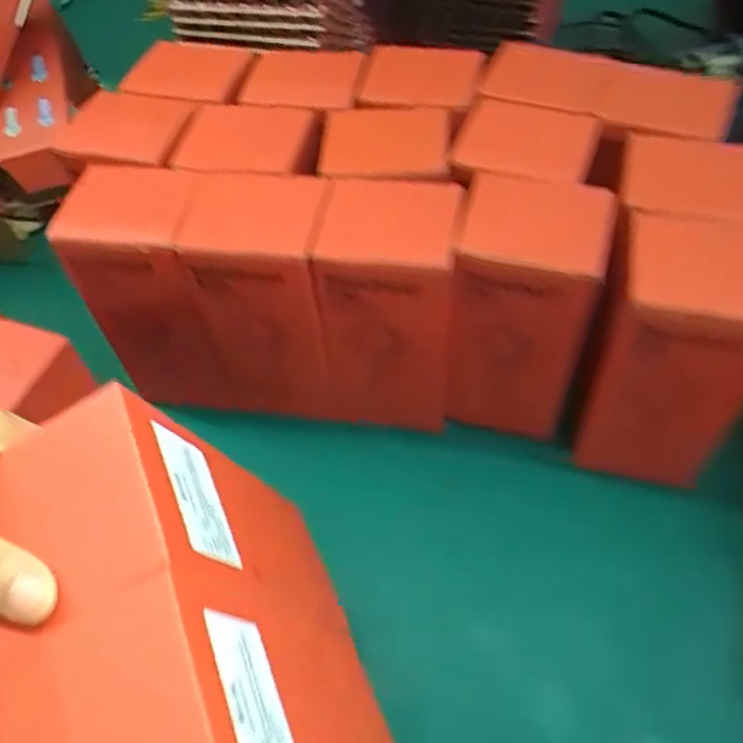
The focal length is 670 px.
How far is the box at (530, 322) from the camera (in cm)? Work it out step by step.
Opposite edges: (545, 182), (496, 430)
Real size ≈ 17.8 cm
Size in the image = √((545 - 496)² + (430 - 182)²) = 253 px
Depth = focal length × real size / size in the image = 670 × 17.8 / 253 = 47.1 cm
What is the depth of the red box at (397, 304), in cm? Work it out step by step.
Opposite edges: (387, 179), (367, 422)
Real size ≈ 17.7 cm
Size in the image = √((387 - 367)² + (422 - 179)²) = 244 px
Depth = focal length × real size / size in the image = 670 × 17.7 / 244 = 48.6 cm
